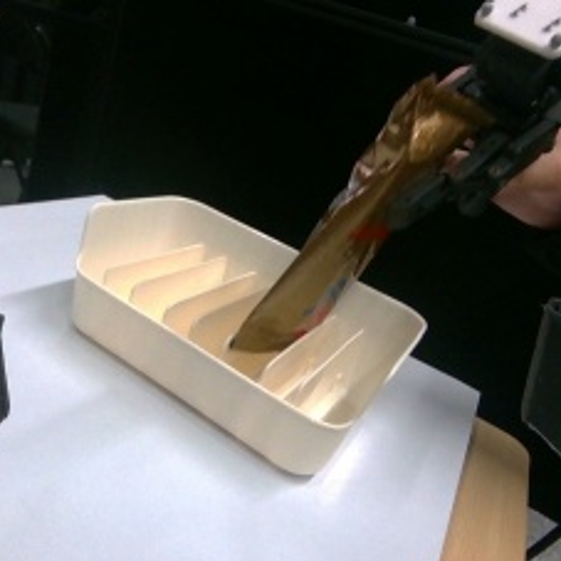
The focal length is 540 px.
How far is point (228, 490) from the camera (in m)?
0.309
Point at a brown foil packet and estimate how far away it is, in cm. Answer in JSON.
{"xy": [436, 117], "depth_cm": 31.4}
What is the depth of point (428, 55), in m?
1.089
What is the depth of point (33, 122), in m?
1.759
